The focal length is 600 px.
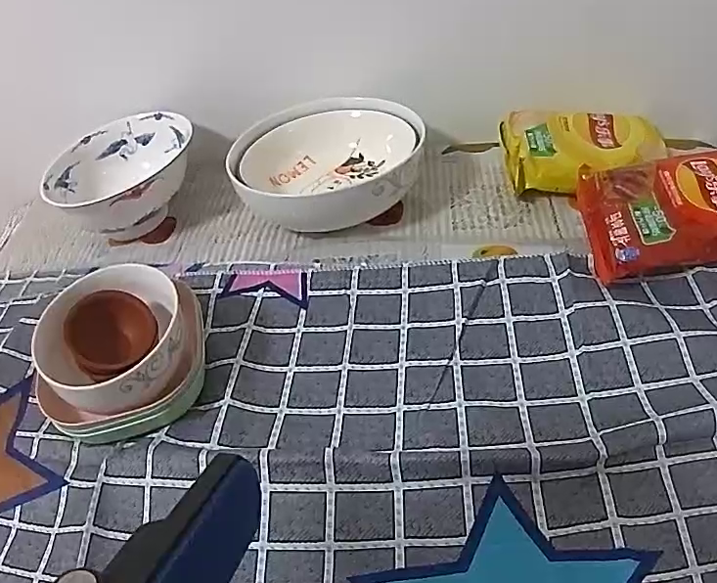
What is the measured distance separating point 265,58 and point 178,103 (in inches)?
4.76

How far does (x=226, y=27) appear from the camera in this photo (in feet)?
1.99

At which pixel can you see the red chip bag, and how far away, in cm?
(682,217), 44.1 cm

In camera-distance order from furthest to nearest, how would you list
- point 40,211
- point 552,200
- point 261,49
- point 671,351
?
point 40,211 → point 261,49 → point 552,200 → point 671,351

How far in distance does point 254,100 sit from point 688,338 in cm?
51.7

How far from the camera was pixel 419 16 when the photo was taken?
23.05 inches

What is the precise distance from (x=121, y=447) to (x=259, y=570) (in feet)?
0.48

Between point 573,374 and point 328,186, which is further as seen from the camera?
point 328,186

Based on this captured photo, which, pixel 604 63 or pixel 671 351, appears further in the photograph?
pixel 604 63

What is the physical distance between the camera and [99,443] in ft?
1.37

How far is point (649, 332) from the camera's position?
1.349 feet

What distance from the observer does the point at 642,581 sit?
0.933 feet

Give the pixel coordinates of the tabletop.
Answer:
(388, 413)

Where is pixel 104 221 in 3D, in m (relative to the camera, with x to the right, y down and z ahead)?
(-0.259, -0.068, 0.566)

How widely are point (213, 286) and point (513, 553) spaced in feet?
1.10

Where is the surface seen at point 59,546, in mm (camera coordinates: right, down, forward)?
(-220, 172, 360)

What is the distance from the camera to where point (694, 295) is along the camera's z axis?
1.456ft

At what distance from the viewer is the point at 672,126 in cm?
63.7

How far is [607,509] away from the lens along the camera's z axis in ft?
1.06
